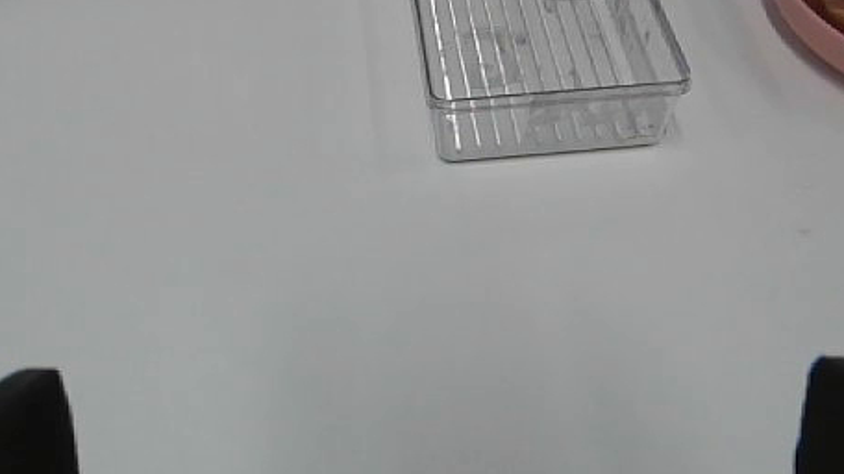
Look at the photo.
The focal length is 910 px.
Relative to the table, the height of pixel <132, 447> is 0 mm.
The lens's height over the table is 358 mm.
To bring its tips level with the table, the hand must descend 246 mm.
